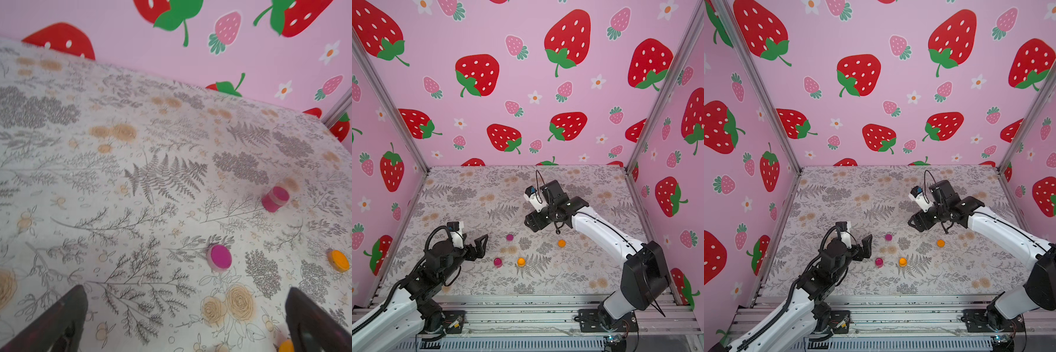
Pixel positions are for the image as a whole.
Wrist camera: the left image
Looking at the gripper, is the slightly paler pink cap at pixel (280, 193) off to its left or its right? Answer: right
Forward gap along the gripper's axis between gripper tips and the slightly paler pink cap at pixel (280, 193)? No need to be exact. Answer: 225mm
